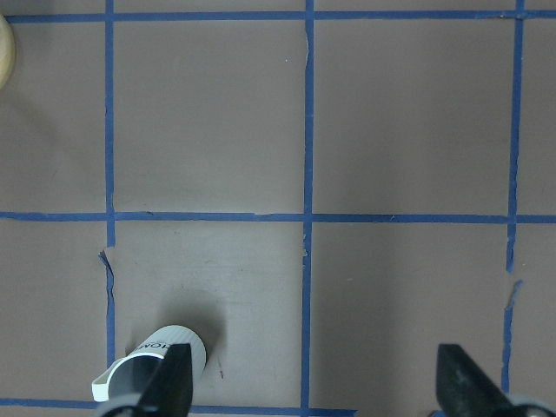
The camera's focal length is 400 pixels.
[request] i need the depth for the point at column 424, row 104
Reply in plain English.
[reply] Relative to the camera, the point at column 424, row 104 sits at a depth of 47.2 centimetres.
[request] What's the z-distance of the point at column 23, row 49 from the camera? Reply in plain English.
[reply] The distance between the camera and the point at column 23, row 49 comes out to 48.7 centimetres.
[request] Now find how far the point at column 248, row 285 is from the point at column 407, row 373. Reply in plain English.
[reply] The 3D distance between the point at column 407, row 373 and the point at column 248, row 285 comes to 21.9 centimetres.
[request] Say the depth of the point at column 246, row 16. Reply in plain English.
[reply] The depth at the point at column 246, row 16 is 47.6 centimetres.
[request] Is the separation between the point at column 91, row 30 and the camera under 20 centimetres? (Y/N)
[reply] N
[request] Tell me how far into the scene the point at column 248, row 285 sits, measured from the camera. Reply in plain English.
[reply] The distance between the camera and the point at column 248, row 285 comes out to 49.1 centimetres.
[request] The point at column 246, row 16 from the point at column 424, row 104, distance? Reply in plain English.
[reply] The direct distance between the point at column 246, row 16 and the point at column 424, row 104 works out to 23.4 centimetres.
